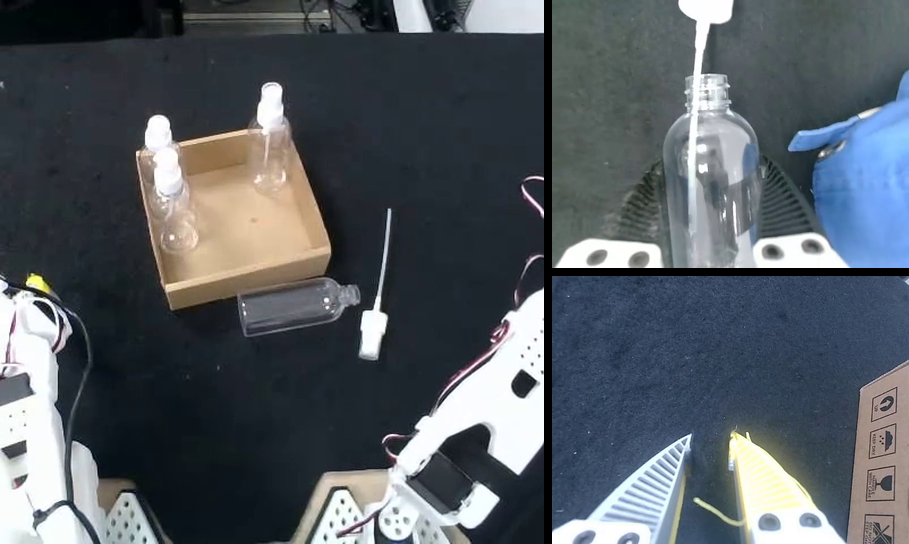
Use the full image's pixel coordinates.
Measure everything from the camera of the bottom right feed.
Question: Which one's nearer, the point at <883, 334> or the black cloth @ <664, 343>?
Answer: The black cloth @ <664, 343>

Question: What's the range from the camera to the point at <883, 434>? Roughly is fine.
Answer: Approximately 19 centimeters

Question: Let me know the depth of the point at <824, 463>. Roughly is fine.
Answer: Approximately 20 centimeters

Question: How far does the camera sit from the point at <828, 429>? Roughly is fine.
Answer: Approximately 22 centimeters

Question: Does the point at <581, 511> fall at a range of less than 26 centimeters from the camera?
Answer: Yes

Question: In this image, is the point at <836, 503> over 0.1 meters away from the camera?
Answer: Yes

